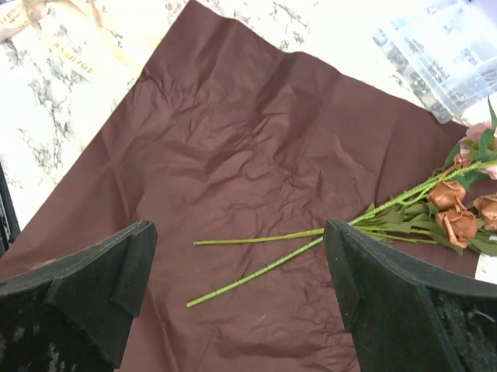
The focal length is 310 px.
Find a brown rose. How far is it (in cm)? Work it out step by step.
Position in the image: (444, 195)
Edge pixels: (435, 205), (458, 182)
Apparent size = sqrt((458 - 435)^2 + (205 - 182)^2) = 33 px
True size: about 4.0 cm
Distance from the camera = focal length * true size / apparent size = 310 * 4.0 / 33 = 37.6 cm
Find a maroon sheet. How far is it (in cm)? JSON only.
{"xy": [238, 139], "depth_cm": 43.3}
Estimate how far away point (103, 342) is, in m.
0.095
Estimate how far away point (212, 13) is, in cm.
46.7
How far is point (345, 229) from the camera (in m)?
0.123
